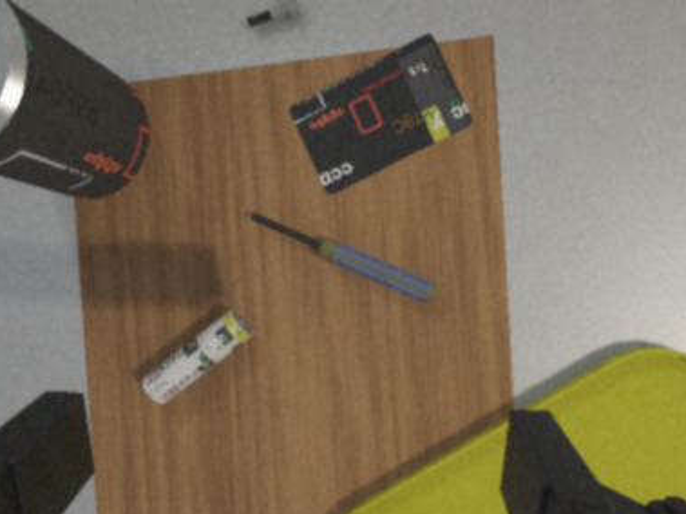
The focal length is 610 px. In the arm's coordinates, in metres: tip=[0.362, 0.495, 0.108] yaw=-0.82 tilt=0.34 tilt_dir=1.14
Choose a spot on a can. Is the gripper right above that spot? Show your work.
Can: pixel (4, 96)
Where the gripper would land: (377, 369)
Error right in the picture ≈ -0.140 m
Error up in the picture ≈ 0.112 m
Picture right, in the arm's axes = (cos(yaw), sin(yaw)) = (cos(-0.82), sin(-0.82)) = (0.682, -0.731)
Picture up, in the arm's axes = (-sin(yaw), cos(yaw)) = (0.731, 0.682)
Move = error right × picture right + error up × picture up = -0.140 × (0.682, -0.731) + 0.112 × (0.731, 0.682) = (-0.014, 0.179) m
New position = tip + move = (0.362, 0.495) + (-0.014, 0.179) = (0.348, 0.674) m
Length of the move = √((-0.014)² + 0.179²) = 0.180 m
Lined up (within 0.02 m)? 0.180 ≥ 0.02, so no
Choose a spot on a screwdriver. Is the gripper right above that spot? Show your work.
Screwdriver: pixel (362, 265)
Where the gripper would land: (377, 369)
Error right in the picture ≈ -0.008 m
Error up in the picture ≈ 0.056 m
Picture right, in the arm's axes = (cos(yaw), sin(yaw)) = (cos(-0.82), sin(-0.82)) = (0.682, -0.731)
Picture up, in the arm's axes = (-sin(yaw), cos(yaw)) = (0.731, 0.682)
Move = error right × picture right + error up × picture up = -0.008 × (0.682, -0.731) + 0.056 × (0.731, 0.682) = (0.035, 0.044) m
New position = tip + move = (0.362, 0.495) + (0.035, 0.044) = (0.397, 0.539) m
Length of the move = √(0.035² + 0.044²) = 0.056 m
Lined up (within 0.02 m)? 0.056 ≥ 0.02, so no
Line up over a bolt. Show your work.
Bolt: pixel (276, 13)
Where the gripper would land: (377, 369)
Error right in the picture ≈ -0.061 m
Error up in the picture ≈ 0.190 m
Picture right, in the arm's axes = (cos(yaw), sin(yaw)) = (cos(-0.82), sin(-0.82)) = (0.682, -0.731)
Picture up, in the arm's axes = (-sin(yaw), cos(yaw)) = (0.731, 0.682)
Move = error right × picture right + error up × picture up = -0.061 × (0.682, -0.731) + 0.190 × (0.731, 0.682) = (0.097, 0.174) m
New position = tip + move = (0.362, 0.495) + (0.097, 0.174) = (0.459, 0.669) m
Length of the move = √(0.097² + 0.174²) = 0.199 m
Lined up before moving (within 0.02 m)? 0.199 ≥ 0.02, so no
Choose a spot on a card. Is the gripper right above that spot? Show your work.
Card: pixel (381, 114)
Where the gripper would land: (377, 369)
Error right in the picture ≈ -0.003 m
Error up in the picture ≈ 0.137 m
Picture right, in the arm's axes = (cos(yaw), sin(yaw)) = (cos(-0.82), sin(-0.82)) = (0.682, -0.731)
Picture up, in the arm's axes = (-sin(yaw), cos(yaw)) = (0.731, 0.682)
Move = error right × picture right + error up × picture up = -0.003 × (0.682, -0.731) + 0.137 × (0.731, 0.682) = (0.098, 0.096) m
New position = tip + move = (0.362, 0.495) + (0.098, 0.096) = (0.460, 0.591) m
Length of the move = √(0.098² + 0.096²) = 0.137 m
Lined up (within 0.02 m)? 0.137 ≥ 0.02, so no
